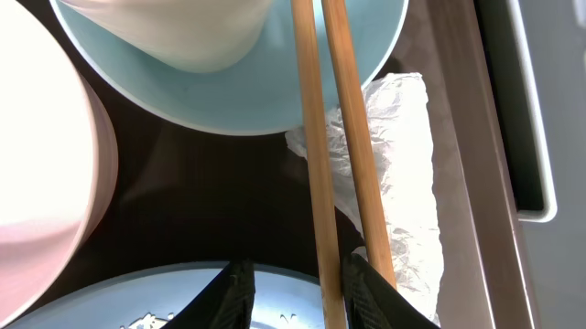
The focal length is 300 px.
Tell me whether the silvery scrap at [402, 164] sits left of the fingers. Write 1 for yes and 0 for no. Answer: 0
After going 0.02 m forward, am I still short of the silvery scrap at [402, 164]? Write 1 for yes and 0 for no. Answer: 1
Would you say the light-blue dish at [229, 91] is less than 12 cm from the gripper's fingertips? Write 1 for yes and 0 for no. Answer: 1
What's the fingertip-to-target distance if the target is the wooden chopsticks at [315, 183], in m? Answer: 0.029 m.
